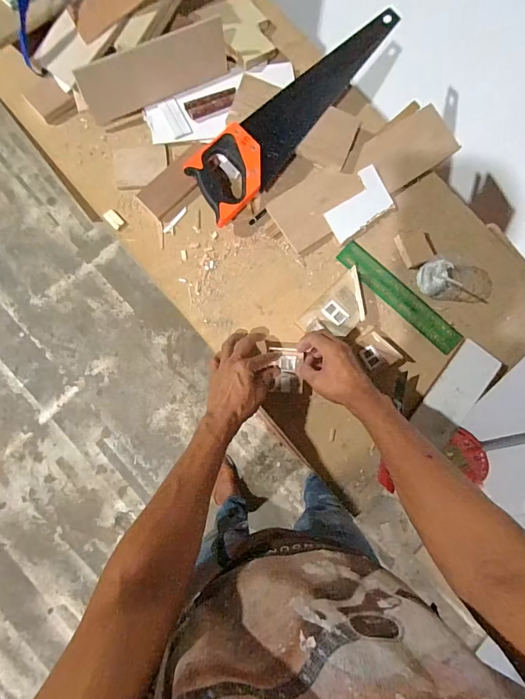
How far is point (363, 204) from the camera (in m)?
0.653
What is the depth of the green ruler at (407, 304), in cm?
65.6
